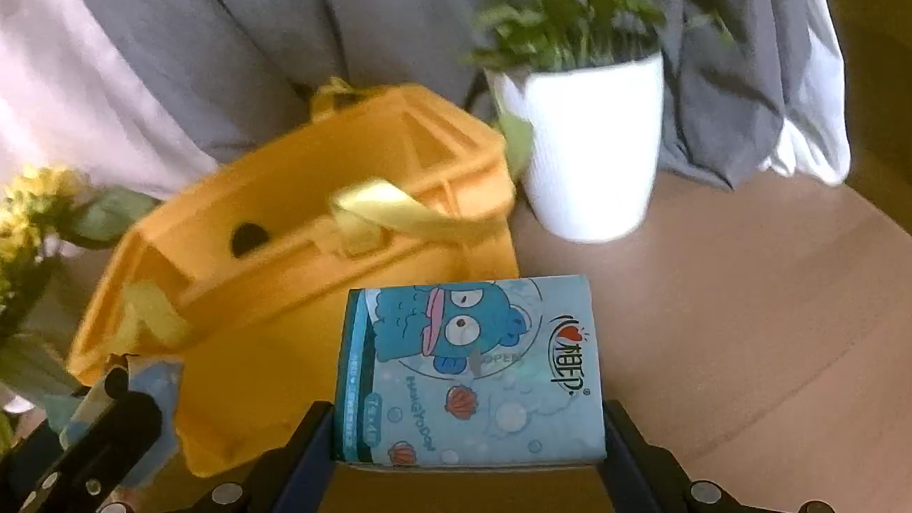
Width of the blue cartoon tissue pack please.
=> 7 cm
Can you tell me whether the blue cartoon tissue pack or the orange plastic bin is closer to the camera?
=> The blue cartoon tissue pack
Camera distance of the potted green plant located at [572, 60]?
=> 26 cm
